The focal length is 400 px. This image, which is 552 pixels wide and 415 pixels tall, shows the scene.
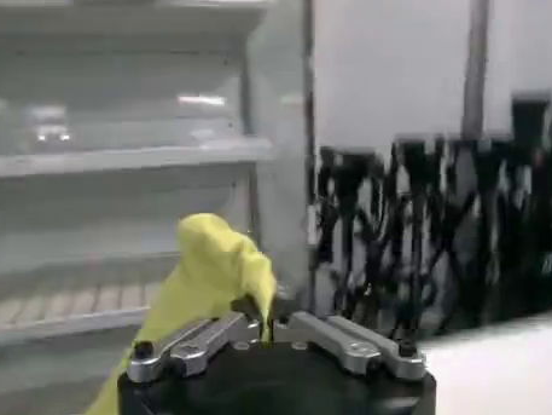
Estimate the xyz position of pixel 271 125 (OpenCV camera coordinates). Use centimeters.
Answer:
(-1.6, -21.7, 105.8)

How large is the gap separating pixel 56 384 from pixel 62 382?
18 mm

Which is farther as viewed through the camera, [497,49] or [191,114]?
[497,49]

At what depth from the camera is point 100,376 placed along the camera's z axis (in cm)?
122.4

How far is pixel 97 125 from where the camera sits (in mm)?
1175

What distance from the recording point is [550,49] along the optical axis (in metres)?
1.93

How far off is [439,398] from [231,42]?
1115 mm

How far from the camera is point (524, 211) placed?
1393 mm

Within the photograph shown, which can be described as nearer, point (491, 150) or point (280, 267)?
point (280, 267)

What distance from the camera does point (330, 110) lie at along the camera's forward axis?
1.61 metres

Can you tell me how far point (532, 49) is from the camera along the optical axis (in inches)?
74.71

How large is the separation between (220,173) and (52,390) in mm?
856

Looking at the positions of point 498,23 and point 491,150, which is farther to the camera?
point 498,23

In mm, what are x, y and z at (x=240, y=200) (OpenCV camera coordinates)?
(-120, -24, 1327)

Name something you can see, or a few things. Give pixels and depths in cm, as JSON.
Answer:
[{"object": "yellow cloth", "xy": [202, 277], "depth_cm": 24.0}]

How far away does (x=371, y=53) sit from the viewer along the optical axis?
1640mm

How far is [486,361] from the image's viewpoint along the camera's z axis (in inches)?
24.08

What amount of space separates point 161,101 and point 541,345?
1.11 metres
